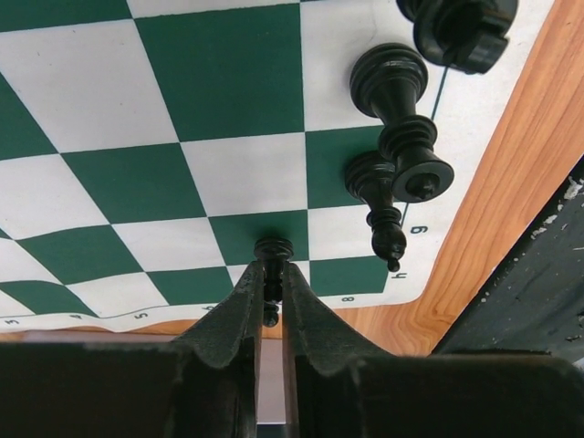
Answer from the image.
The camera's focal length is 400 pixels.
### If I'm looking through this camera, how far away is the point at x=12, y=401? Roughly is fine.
0.03 meters

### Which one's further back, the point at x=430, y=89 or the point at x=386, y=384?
The point at x=430, y=89

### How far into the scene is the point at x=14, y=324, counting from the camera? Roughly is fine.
0.21 meters

